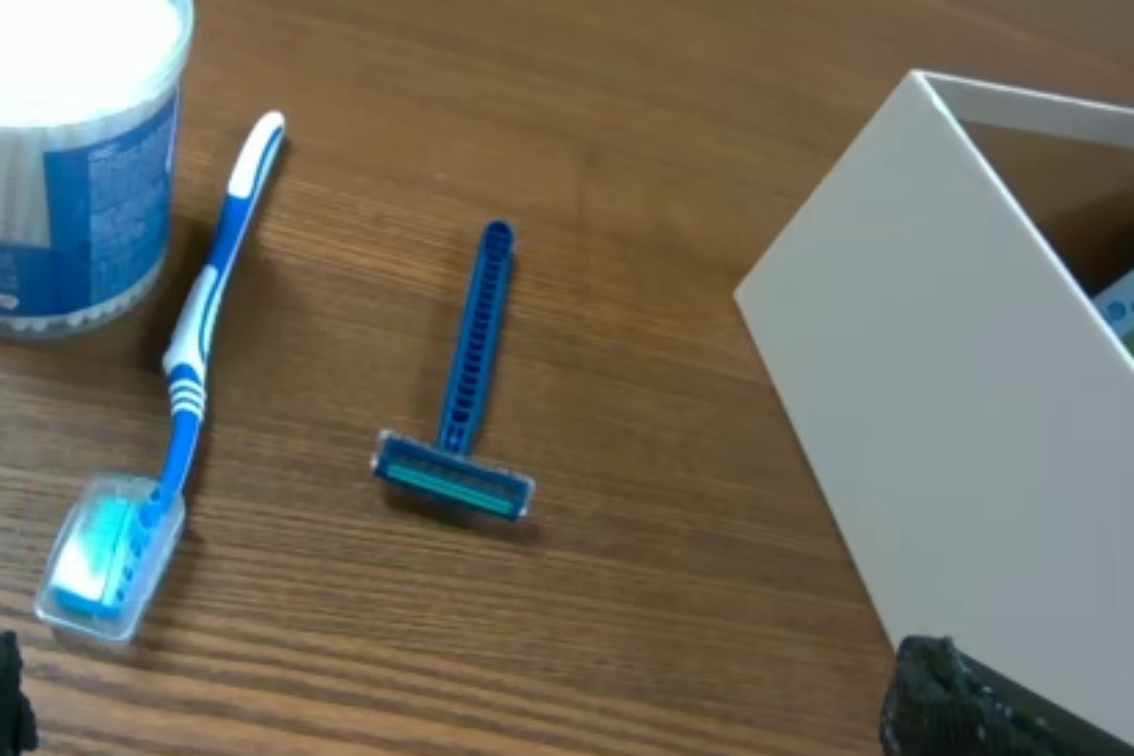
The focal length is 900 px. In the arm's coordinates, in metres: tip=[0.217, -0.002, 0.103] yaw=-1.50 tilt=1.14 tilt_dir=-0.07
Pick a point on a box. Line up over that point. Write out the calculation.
Box: at (1055, 536)
Spot straight below the gripper: below the picture
Error right in the picture ≈ 0.167 m
Error up in the picture ≈ 0.068 m
Picture right, in the arm's axes = (cos(yaw), sin(yaw)) = (cos(-1.50), sin(-1.50)) = (0.071, -0.997)
Picture up, in the arm's axes = (-sin(yaw), cos(yaw)) = (0.997, 0.071)
Move = error right × picture right + error up × picture up = 0.167 × (0.071, -0.997) + 0.068 × (0.997, 0.071) = (0.080, -0.162) m
Target = tip + move = (0.217, -0.002) + (0.080, -0.162) = (0.297, -0.164) m
Distance to move = √(0.080² + (-0.162)²) = 0.181 m
Lined up already (within 0.02 m)? 0.181 ≥ 0.02, so no
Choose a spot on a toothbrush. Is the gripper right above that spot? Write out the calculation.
Toothbrush: at (122, 522)
Spot straight below the gripper: below the picture
Error right in the picture ≈ -0.048 m
Error up in the picture ≈ 0.065 m
Picture right, in the arm's axes = (cos(yaw), sin(yaw)) = (cos(-1.50), sin(-1.50)) = (0.071, -0.997)
Picture up, in the arm's axes = (-sin(yaw), cos(yaw)) = (0.997, 0.071)
Move = error right × picture right + error up × picture up = -0.048 × (0.071, -0.997) + 0.065 × (0.997, 0.071) = (0.061, 0.052) m
Target = tip + move = (0.217, -0.002) + (0.061, 0.052) = (0.278, 0.050) m
Distance to move = √(0.061² + 0.052²) = 0.080 m
Lined up (within 0.02 m)? 0.080 ≥ 0.02, so no
